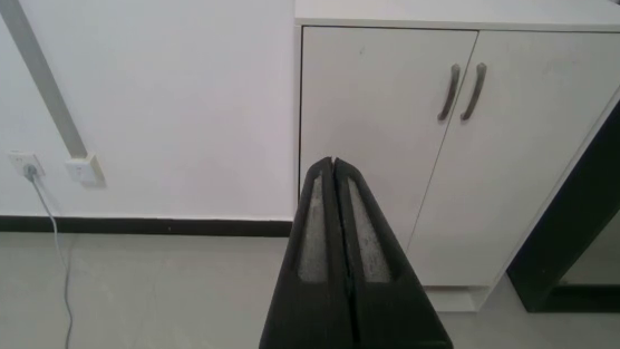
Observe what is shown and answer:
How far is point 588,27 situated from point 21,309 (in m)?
1.325

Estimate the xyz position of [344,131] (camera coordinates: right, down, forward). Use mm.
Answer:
(52, -67, 572)

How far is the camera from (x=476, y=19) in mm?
478

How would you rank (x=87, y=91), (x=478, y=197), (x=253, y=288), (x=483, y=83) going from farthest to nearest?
(x=253, y=288)
(x=87, y=91)
(x=478, y=197)
(x=483, y=83)

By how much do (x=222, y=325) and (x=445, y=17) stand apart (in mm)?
835

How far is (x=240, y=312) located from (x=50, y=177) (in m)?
0.630

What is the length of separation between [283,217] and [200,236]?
271 mm

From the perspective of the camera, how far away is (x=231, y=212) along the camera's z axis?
1.077m

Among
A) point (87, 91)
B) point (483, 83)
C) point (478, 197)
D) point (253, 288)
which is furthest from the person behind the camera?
point (253, 288)

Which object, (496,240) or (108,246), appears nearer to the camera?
(496,240)

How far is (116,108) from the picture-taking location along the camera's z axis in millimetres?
844

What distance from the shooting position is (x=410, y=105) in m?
0.551

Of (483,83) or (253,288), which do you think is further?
(253,288)

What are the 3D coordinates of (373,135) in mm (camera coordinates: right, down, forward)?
(98, -61, 581)

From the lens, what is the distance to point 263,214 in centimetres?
108.3

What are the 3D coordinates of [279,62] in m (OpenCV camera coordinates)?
(-0.065, -0.235, 0.780)

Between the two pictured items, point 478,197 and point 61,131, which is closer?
point 478,197

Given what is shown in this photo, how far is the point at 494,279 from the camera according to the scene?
0.858m

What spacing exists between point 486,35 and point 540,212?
400mm

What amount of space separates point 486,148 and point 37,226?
1.241m

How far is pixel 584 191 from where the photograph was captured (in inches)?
30.63

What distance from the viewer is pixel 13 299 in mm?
951

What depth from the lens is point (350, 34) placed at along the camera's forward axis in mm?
475
